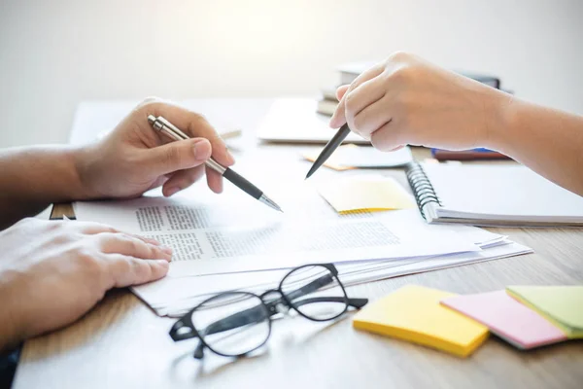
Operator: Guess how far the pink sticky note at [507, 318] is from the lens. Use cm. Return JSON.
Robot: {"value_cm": 52.6}
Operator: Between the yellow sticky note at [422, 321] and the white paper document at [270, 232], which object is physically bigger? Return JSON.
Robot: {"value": "white paper document"}
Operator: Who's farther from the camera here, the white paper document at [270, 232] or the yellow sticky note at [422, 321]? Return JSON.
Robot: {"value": "white paper document"}
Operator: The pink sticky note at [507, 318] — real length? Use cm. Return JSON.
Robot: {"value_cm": 7.4}
